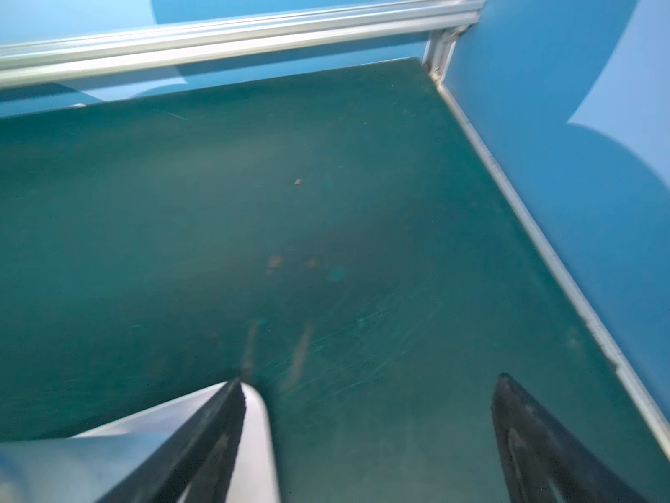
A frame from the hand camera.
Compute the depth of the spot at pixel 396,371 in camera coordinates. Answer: Its depth is about 272 millimeters.
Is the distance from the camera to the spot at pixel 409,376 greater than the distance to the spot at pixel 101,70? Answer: No
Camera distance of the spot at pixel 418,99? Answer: Somewhere near 436 millimeters.
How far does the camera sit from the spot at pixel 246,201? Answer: About 353 millimeters from the camera.
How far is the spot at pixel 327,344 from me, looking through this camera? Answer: The spot at pixel 327,344 sits about 283 millimeters away.
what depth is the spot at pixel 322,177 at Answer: About 370 millimeters.
